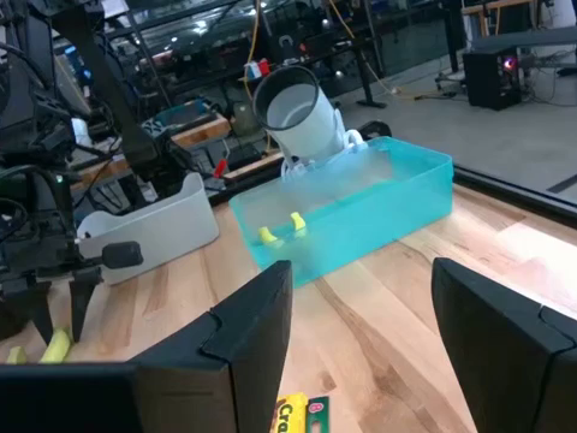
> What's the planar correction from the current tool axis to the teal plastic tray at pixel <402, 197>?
It's 6.6 cm to the right and 7.9 cm down.
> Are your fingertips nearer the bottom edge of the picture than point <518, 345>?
No.
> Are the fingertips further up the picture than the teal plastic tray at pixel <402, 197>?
No.
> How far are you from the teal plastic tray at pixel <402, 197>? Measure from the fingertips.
33.3 cm from the fingertips.
